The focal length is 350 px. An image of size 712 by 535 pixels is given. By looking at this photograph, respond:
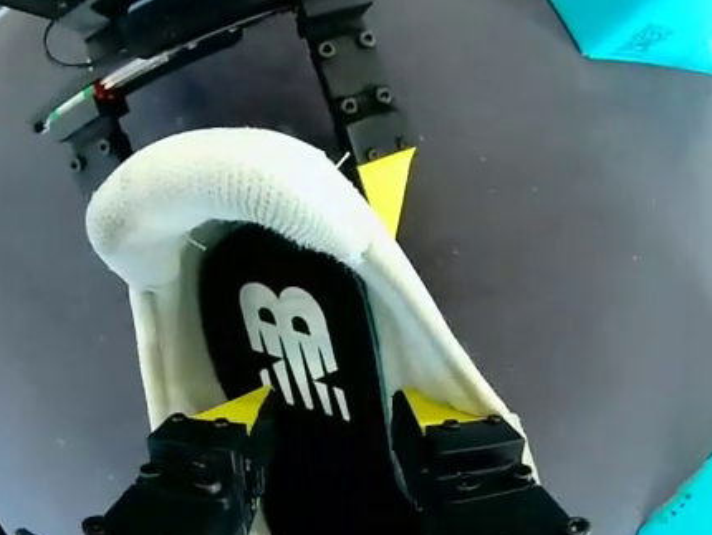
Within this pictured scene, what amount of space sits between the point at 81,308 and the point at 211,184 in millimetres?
153

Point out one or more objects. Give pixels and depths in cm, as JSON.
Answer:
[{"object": "black insole", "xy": [290, 335], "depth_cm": 11.8}]

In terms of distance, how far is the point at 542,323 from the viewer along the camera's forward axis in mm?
167

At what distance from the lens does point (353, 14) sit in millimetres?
89

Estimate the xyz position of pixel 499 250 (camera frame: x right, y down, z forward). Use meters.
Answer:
(0.072, -0.008, 0.166)

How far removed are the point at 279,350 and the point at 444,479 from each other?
0.07 m

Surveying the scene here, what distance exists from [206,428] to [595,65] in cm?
29.6

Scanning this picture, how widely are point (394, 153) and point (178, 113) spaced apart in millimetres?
127

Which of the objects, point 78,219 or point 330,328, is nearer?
point 330,328

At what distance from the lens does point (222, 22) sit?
3.12 inches

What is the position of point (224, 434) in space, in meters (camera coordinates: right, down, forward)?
(-0.035, 0.045, 0.081)

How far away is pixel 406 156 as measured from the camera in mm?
108

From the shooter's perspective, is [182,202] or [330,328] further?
[330,328]

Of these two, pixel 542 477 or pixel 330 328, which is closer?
pixel 330 328

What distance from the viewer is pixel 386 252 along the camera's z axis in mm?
84

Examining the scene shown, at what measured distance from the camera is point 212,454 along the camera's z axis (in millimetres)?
73

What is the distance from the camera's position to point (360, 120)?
0.10 m

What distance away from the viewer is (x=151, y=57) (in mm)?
79
